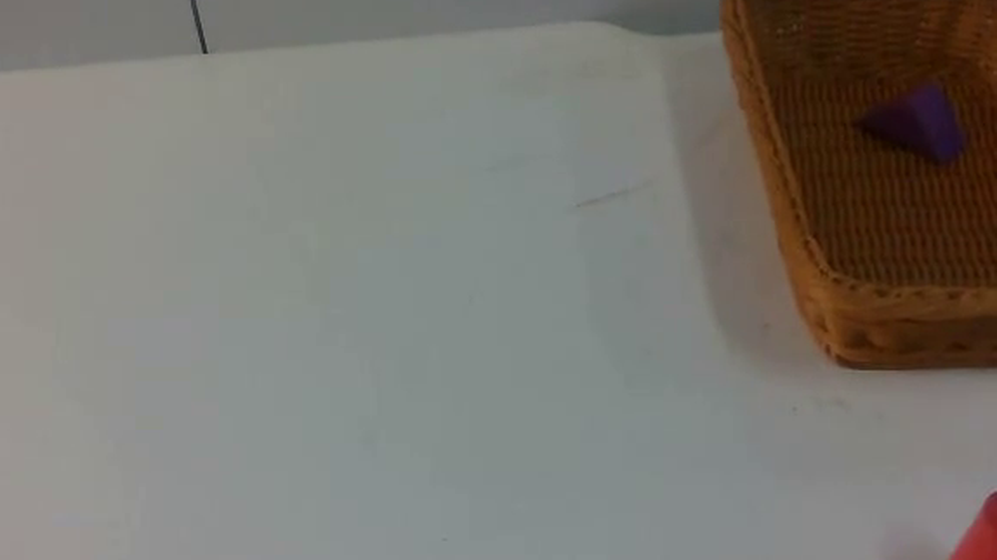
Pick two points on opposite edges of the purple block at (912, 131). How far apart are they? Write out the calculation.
Physical size: about 3.7 cm
Endpoints: (898, 98), (923, 156)
Apparent size = sqrt((923 - 898)^2 + (156 - 98)^2) = 63 px
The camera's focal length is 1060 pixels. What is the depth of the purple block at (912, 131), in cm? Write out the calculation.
Depth = focal length * physical size / apparent size = 1060 * 3.7 / 63 = 62.3 cm
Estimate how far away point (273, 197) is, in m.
0.639
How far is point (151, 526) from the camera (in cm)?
48.4
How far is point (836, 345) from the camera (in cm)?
53.1
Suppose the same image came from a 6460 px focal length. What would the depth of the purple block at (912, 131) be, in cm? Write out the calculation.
Depth = focal length * physical size / apparent size = 6460 * 3.7 / 63 = 379.4 cm
